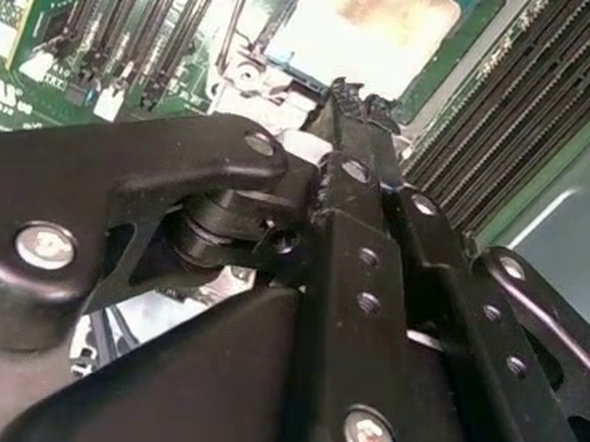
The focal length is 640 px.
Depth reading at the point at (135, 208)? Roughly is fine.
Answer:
about 9 centimeters
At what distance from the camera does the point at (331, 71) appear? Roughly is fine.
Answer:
about 20 centimeters
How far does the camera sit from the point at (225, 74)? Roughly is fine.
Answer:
about 20 centimeters
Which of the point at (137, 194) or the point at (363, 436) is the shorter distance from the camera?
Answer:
the point at (363, 436)
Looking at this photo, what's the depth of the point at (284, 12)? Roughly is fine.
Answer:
about 19 centimeters
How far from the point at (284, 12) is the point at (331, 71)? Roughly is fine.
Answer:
about 2 centimeters
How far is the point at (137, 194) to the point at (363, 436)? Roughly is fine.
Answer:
about 5 centimeters
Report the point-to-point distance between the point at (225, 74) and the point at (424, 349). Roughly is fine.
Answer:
about 13 centimeters
